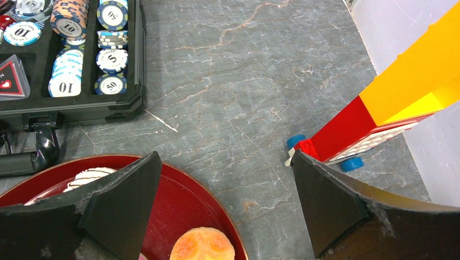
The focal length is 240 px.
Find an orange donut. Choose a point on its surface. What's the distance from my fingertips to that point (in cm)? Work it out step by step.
Where the fingertips would meet: at (226, 157), depth ~ 15.0 cm
Orange donut: at (203, 245), depth ~ 22.9 cm
Ahead = object depth - fingertip depth = 22.9 - 15.0 = 7.9 cm
Right of the fingertips ~ -2.3 cm
Down from the fingertips ~ 9.6 cm
Distance = sqrt(ahead**2 + right**2 + down**2) = sqrt(7.9**2 + (-2.3)**2 + 9.6**2) = 12.6 cm
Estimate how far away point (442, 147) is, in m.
0.350
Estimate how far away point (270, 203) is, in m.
0.295
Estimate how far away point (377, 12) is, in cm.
46.9
